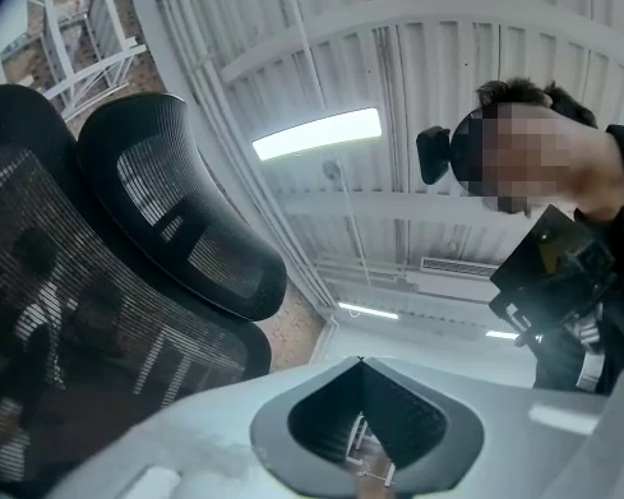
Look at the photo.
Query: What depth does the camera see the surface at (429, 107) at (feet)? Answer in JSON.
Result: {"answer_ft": 3.9}
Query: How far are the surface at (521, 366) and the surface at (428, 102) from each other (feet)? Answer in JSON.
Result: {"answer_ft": 14.6}
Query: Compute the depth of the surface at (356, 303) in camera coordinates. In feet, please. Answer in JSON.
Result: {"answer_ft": 13.6}
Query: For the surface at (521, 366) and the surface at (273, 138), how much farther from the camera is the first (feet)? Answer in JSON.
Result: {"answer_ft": 1.1}
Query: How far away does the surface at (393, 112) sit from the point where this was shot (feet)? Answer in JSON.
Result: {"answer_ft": 4.5}
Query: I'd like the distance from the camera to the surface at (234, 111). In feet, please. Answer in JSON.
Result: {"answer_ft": 6.8}
